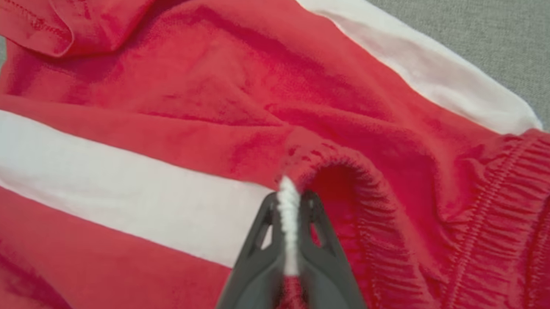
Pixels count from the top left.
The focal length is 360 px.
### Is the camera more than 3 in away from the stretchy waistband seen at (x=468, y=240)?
Yes.

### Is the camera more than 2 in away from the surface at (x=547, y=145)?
Yes.

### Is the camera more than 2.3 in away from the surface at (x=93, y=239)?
Yes.

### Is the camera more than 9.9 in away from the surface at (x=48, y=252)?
No.

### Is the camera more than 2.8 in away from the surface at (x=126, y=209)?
Yes.

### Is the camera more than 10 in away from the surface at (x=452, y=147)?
No.

